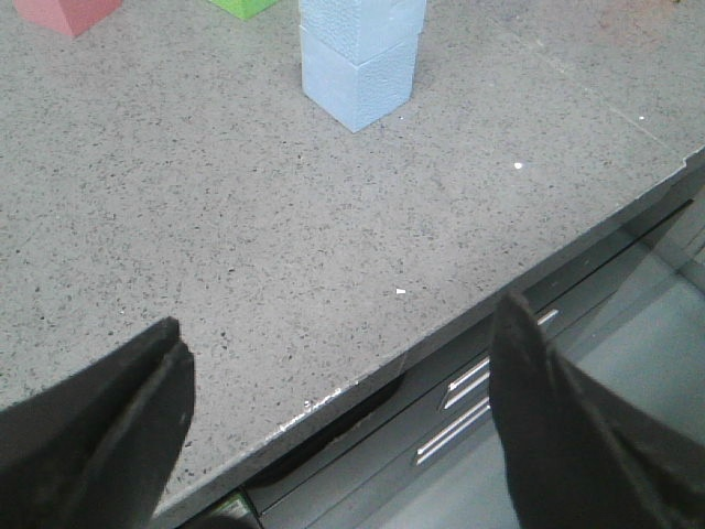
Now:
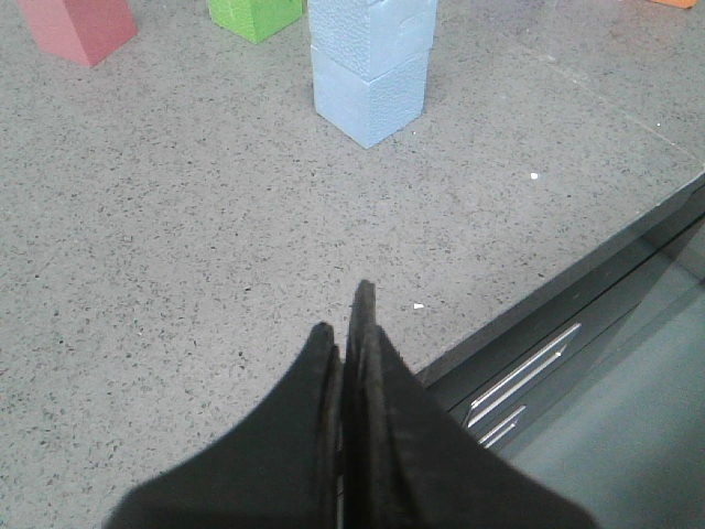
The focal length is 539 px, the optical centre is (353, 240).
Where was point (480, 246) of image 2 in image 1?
[463, 233]
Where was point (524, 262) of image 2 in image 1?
[505, 251]
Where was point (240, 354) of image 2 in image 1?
[223, 334]
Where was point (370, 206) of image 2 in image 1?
[356, 191]
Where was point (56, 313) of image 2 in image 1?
[37, 289]
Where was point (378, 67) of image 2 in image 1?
[367, 51]
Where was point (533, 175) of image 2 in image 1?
[517, 165]
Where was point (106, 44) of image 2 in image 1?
[90, 15]
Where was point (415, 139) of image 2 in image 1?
[402, 124]
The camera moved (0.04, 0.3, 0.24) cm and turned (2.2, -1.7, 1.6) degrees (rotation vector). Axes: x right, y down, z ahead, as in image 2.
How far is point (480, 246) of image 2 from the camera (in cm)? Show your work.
Match in image 1: (463, 233)
Lens distortion: small
Corrected for the turn = (463, 233) rotated by (-2.2, 1.7, -1.6) degrees = (480, 250)
Disparity in y = 250 − 246 = 4 px, too small to triangulate
Estimated depth ≈ 34.6 cm
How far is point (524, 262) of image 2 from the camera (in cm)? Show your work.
Match in image 1: (505, 251)
Lens distortion: small
Corrected for the turn = (505, 251) rotated by (-2.2, 1.7, -1.6) degrees = (523, 267)
Disparity in y = 267 − 262 = 5 px, too small to triangulate
Estimated depth ≈ 33.8 cm
